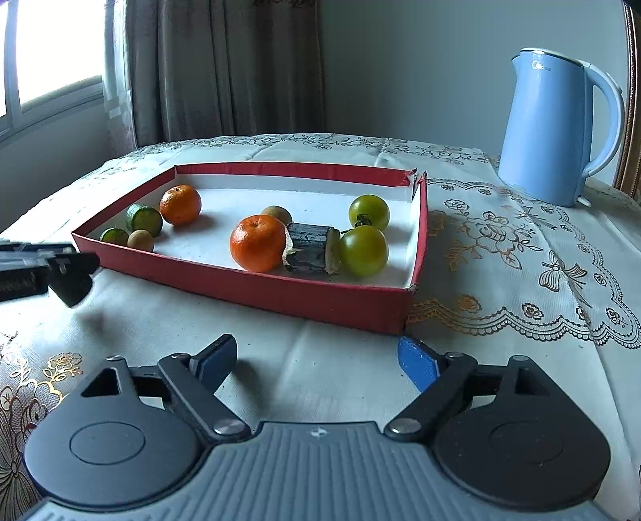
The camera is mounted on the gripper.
**Which of the surface at <263, 11> or the surface at <476, 261> is the shorter distance from the camera?
A) the surface at <476, 261> B) the surface at <263, 11>**
A) the surface at <476, 261>

**From this vantage point, how far off is the surface at <303, 113>?
A) 101 inches B) 48 inches**
B) 48 inches

**Which one's further back, the surface at <341, 354> or the surface at <300, 33>?
A) the surface at <300, 33> B) the surface at <341, 354>**
A) the surface at <300, 33>

**depth from camera for the surface at <148, 231>
A) 16 inches B) 10 inches**
B) 10 inches

**How far is the surface at <213, 430> from where the picture was taken? Roughly is fine.**
2 inches.

**Please estimate how far the surface at <148, 231> lies from the surface at <303, 113>.
A) 46 inches B) 65 inches**
A) 46 inches

